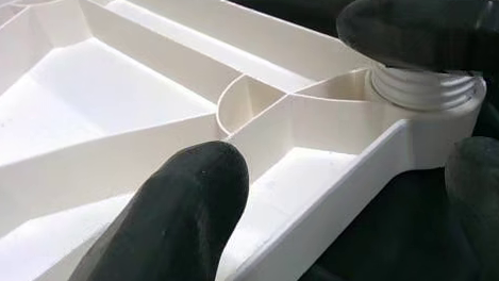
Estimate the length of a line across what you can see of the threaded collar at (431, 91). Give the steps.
Real size ≈ 4.1 cm
Opposite edges: (370, 83), (472, 97)
Apparent size = sqrt((472 - 370)^2 + (97 - 83)^2) = 103 px
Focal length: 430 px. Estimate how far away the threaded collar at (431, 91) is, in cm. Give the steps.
Distance = focal length * real size / apparent size = 430 * 4.1 / 103 = 17.1 cm
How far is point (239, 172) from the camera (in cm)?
9.6
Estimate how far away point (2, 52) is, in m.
0.262
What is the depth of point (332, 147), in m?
0.199
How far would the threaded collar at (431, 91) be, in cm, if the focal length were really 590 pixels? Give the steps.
Distance = focal length * real size / apparent size = 590 * 4.1 / 103 = 23.5 cm
